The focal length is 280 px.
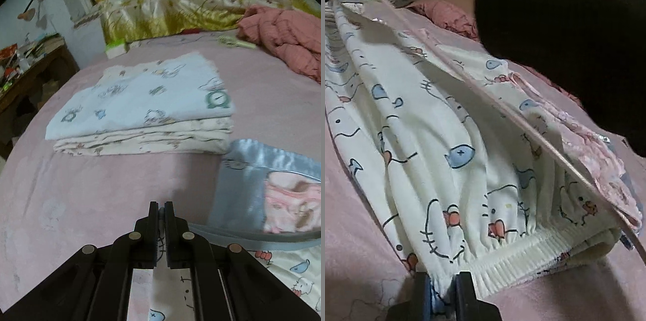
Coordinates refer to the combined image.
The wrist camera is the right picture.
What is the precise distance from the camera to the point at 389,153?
15.4 cm

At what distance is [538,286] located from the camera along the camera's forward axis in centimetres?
14.2

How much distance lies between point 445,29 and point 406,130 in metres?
0.828

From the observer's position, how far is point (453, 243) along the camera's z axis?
131 millimetres

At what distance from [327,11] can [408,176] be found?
433mm

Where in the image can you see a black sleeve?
(621, 64)

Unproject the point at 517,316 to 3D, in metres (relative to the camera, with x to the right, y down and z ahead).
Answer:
(0.018, 0.073, 0.118)

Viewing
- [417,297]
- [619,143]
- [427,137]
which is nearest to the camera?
[417,297]

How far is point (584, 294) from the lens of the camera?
0.158 meters

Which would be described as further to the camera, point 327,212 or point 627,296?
point 627,296

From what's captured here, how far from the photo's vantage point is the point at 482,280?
122 millimetres

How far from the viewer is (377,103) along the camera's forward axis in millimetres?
177

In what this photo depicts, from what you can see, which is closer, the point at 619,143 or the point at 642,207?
the point at 642,207

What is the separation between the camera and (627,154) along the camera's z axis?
715 millimetres

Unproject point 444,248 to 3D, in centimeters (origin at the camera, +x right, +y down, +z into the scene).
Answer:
(-1.9, 4.1, 12.5)

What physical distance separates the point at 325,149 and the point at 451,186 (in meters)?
0.077

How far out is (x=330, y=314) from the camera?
7.6 centimetres

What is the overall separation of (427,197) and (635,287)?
19.3 centimetres
